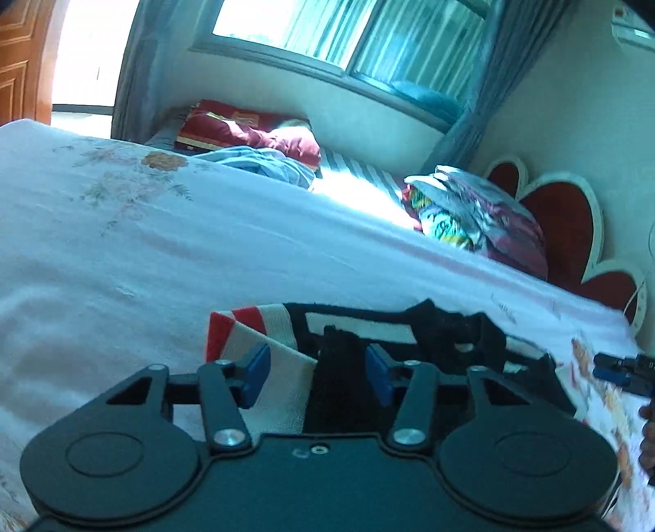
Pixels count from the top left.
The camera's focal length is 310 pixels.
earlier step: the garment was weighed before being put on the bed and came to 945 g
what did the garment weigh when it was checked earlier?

it weighed 945 g.

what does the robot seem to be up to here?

it looks like it's handling or folding a piece of clothing laid on a bed.

Give me the depth of the maroon pillow @ [250, 131].

About 1187 millimetres from the camera.

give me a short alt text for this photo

a black gripper faces a black, white and red garment on a bed with a pale floral sheet, with a curtained window behind.

whats closer to the camera the red headboard @ [569, 229] or point [179, 143]

That would be point [179, 143].

Is the spot @ [369, 327] nearer to the camera than point [133, 457], or the other way round?

Point [133, 457], it seems.

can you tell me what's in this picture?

it's a bedroom with a striped black, white and red garment on a pale floral bedsheet, a black gripper in front, and pillows and bedding near a window and a red and white headboard.

